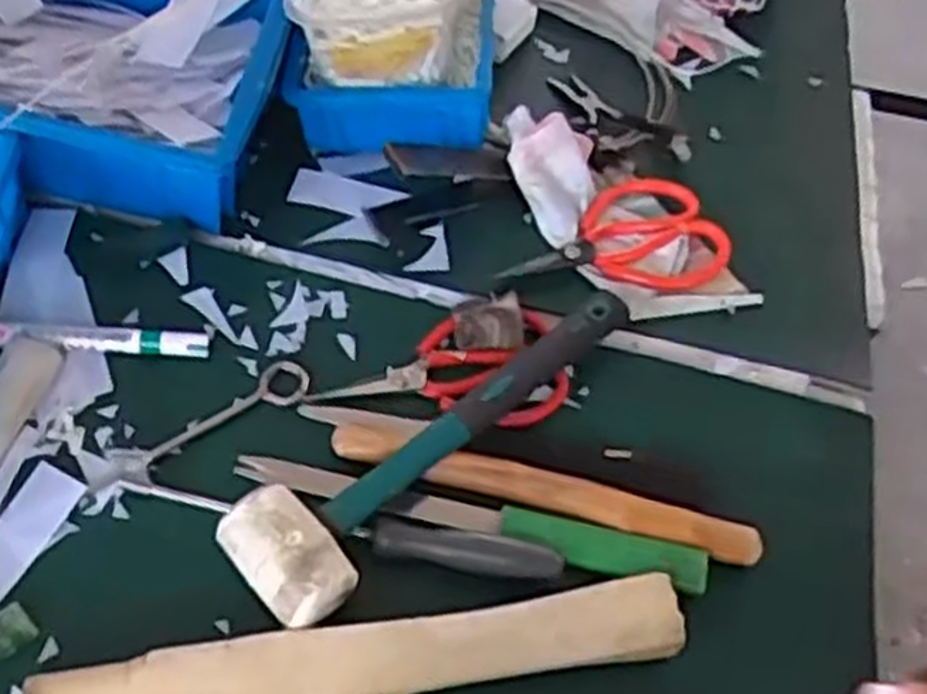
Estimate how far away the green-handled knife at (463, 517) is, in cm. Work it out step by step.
Opposite edges: (236, 463), (709, 577)
Actual size parallel to the image plane: about 27.9 cm
Size in pixels = sqrt((709 - 236)^2 + (577 - 463)^2) = 487 px
Focal length: about 1070 px
Depth = focal length * actual size / size in pixels = 1070 * 27.9 / 487 = 61.3 cm
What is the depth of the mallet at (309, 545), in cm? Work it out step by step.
Opposite edges: (278, 622), (609, 294)
Actual size parallel to the image plane: about 27.1 cm
Size in pixels = sqrt((609 - 278)^2 + (622 - 294)^2) = 466 px
Depth = focal length * actual size / size in pixels = 1070 * 27.1 / 466 = 62.2 cm
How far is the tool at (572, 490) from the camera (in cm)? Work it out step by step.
Opposite edges: (335, 428), (763, 555)
Actual size parallel to the image plane: about 25.8 cm
Size in pixels = sqrt((763 - 335)^2 + (555 - 428)^2) = 446 px
Depth = focal length * actual size / size in pixels = 1070 * 25.8 / 446 = 61.9 cm
